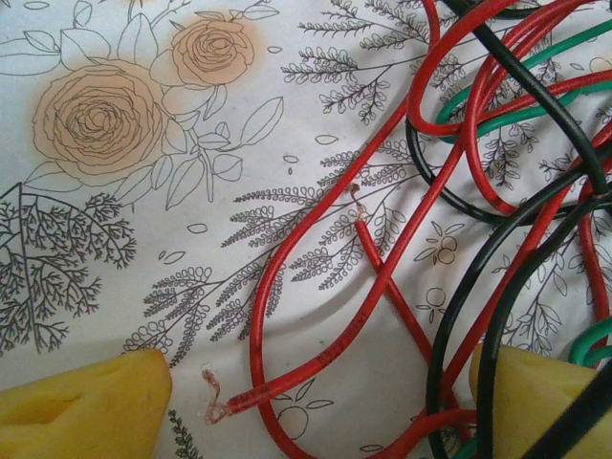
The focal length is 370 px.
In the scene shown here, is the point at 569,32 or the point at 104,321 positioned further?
the point at 569,32

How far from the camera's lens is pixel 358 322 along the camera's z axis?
0.102m

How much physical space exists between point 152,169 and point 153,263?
0.028 metres

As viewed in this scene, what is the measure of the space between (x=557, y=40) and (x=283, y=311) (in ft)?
0.456

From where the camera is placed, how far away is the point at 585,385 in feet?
0.225

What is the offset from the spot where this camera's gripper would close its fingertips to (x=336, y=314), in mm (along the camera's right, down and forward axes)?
(6, -11, 10)

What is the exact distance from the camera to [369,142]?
0.117m

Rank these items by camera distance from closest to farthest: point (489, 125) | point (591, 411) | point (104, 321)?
point (591, 411), point (104, 321), point (489, 125)

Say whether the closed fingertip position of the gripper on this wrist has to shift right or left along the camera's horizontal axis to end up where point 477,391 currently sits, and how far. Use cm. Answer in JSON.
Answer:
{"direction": "right", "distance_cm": 3.8}

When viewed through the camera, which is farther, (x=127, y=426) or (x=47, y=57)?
(x=47, y=57)

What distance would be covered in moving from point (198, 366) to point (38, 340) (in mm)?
41

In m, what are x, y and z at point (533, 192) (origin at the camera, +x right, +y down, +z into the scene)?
(0.072, -0.012, 0.118)

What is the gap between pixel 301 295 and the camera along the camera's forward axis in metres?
0.104

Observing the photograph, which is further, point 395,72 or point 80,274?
point 395,72

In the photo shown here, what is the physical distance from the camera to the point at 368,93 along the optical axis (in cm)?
12.3

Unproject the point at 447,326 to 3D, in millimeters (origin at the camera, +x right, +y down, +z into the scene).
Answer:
(36, 25, 97)

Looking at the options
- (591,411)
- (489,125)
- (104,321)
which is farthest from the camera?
(489,125)

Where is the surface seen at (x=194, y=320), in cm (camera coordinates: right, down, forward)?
(-3.1, 2.4, 10.0)

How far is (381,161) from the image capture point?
0.117 m

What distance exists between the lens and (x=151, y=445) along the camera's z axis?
0.086 metres

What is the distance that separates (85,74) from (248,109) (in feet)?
0.171

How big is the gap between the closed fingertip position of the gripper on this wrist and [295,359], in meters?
0.008

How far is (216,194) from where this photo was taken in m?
0.109

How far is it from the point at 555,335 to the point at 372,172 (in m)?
0.071

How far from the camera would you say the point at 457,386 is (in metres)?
0.101

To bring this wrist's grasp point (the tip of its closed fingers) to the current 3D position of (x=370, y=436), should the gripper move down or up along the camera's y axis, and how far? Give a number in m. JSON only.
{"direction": "down", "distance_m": 0.019}

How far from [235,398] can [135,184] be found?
66 mm
